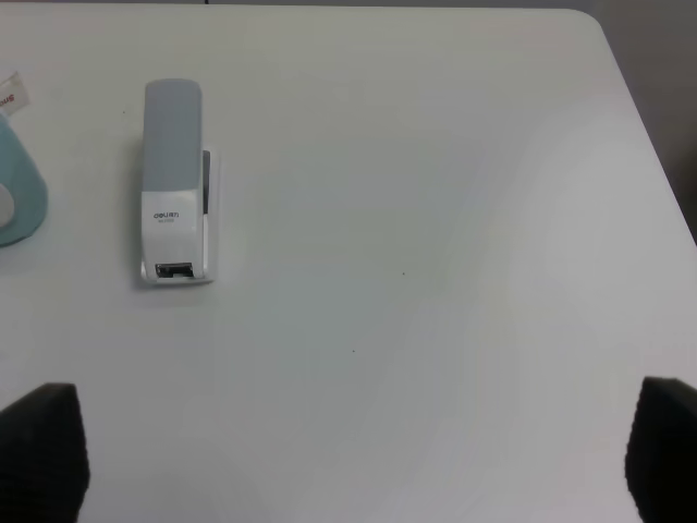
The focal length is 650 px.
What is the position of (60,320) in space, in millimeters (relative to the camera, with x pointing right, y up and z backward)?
(-186, -36, -432)

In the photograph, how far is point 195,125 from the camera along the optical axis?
44.0 centimetres

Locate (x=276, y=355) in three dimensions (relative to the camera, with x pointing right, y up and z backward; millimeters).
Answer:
(-45, -58, -424)

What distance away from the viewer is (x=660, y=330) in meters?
0.45

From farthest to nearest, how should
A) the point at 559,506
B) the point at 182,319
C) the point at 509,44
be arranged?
1. the point at 509,44
2. the point at 182,319
3. the point at 559,506

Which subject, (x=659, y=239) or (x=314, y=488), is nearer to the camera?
(x=314, y=488)

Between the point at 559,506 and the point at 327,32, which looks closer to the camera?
the point at 559,506

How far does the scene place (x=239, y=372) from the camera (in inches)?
16.37

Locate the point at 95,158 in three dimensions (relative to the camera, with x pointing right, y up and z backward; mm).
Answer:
(-197, 84, -520)

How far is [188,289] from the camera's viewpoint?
0.45 metres

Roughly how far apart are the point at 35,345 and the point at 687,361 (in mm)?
420

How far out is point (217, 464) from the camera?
38.0 cm

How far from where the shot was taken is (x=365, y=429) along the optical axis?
1.297ft

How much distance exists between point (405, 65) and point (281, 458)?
382 mm

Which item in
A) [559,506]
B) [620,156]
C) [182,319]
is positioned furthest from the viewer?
[620,156]

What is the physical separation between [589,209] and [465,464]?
0.23 metres

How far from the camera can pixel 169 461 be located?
1.248ft

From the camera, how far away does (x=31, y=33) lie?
61.1 cm

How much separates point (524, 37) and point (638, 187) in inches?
8.05

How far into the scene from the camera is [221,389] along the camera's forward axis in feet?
1.34

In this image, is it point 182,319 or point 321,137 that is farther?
point 321,137

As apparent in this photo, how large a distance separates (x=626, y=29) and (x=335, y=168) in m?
0.46

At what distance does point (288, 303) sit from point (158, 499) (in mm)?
146
